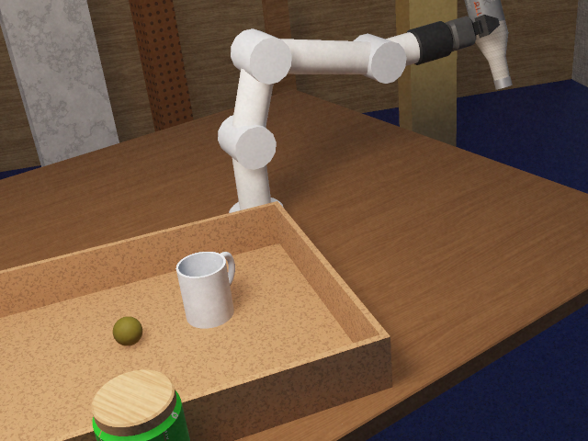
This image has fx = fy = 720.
What's the distance to the ball at (x=127, y=331) from the camera position, in millimeters? No need to be exact. Answer in a sentence.
The camera is separated from the ball at (x=127, y=331) by 954 millimetres.
What's the distance to the jar at (x=139, y=409) from the camera position, in millimeters? No need to be exact. Answer in a sentence.
The camera is separated from the jar at (x=139, y=409) by 660 millimetres.
What's the distance to the bottle at (x=492, y=40) from the camera position, in millimeters? No need to be exact. Answer in a sentence.
The camera is separated from the bottle at (x=492, y=40) by 1286 millimetres.
